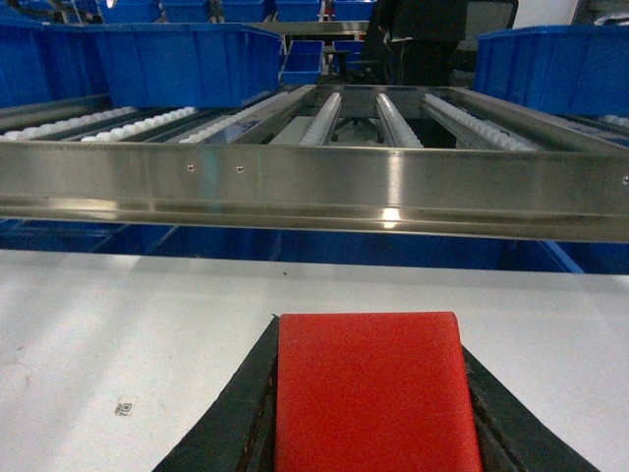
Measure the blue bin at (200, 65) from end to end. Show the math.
Actual size ~ 48.3 cm
Opposite edges: (103, 65), (278, 65)
Apparent size = 278 - 103 = 175 px
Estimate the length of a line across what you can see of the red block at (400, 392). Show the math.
Actual size ~ 3.5 cm
Opposite edges: (278, 392), (468, 392)
Apparent size = 468 - 278 = 190 px
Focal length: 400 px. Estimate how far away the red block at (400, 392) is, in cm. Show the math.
Depth = focal length * actual size / apparent size = 400 * 3.5 / 190 = 7.4 cm
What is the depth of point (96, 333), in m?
0.447
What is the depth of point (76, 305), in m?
0.486
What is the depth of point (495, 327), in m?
0.450
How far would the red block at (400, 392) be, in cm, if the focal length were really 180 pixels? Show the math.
Depth = focal length * actual size / apparent size = 180 * 3.5 / 190 = 3.3 cm
